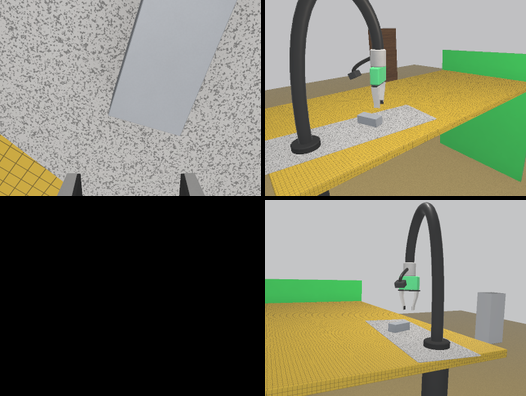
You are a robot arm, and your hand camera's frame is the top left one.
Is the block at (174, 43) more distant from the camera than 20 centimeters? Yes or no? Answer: No.
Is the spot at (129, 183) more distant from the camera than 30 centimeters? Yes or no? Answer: No.
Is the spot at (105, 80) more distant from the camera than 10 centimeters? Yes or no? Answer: Yes.
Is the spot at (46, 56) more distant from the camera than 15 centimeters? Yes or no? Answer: Yes.
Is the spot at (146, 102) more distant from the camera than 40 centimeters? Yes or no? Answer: No.
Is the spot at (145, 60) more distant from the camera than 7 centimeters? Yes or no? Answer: Yes.
